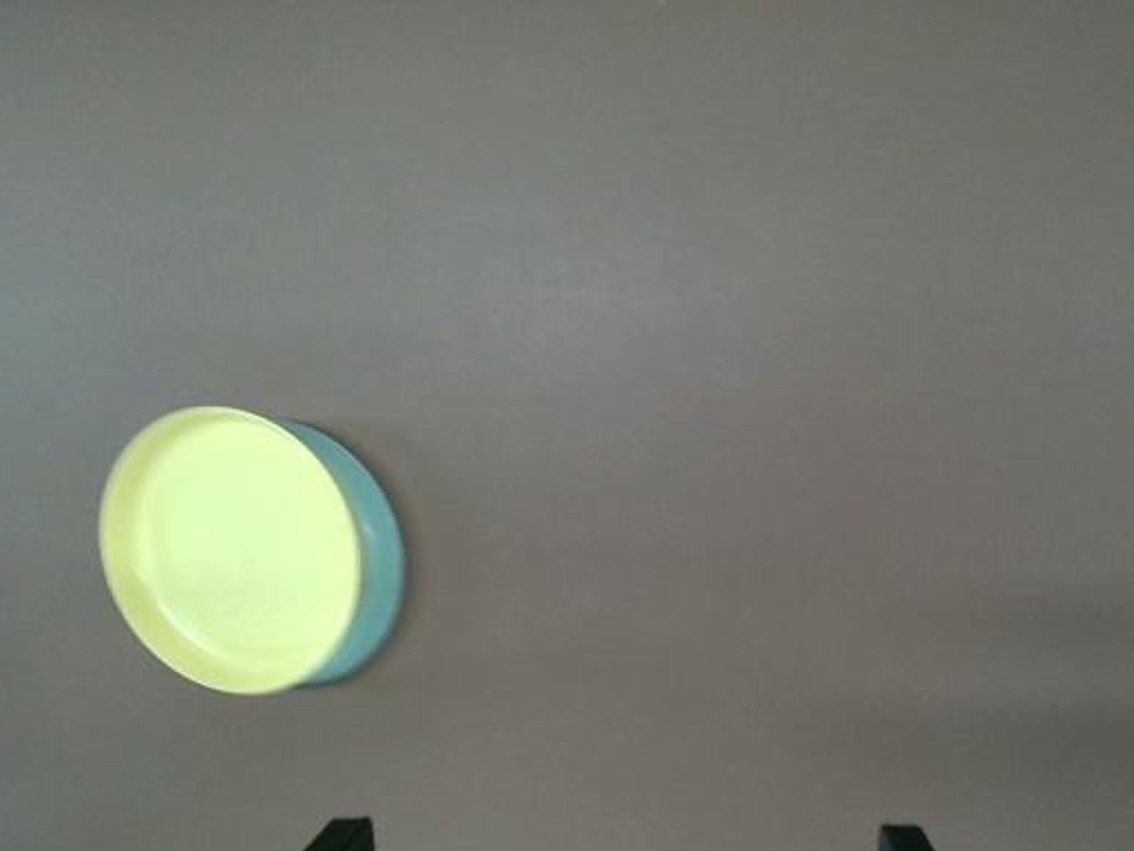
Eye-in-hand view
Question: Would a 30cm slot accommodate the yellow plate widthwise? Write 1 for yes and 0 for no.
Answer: 1

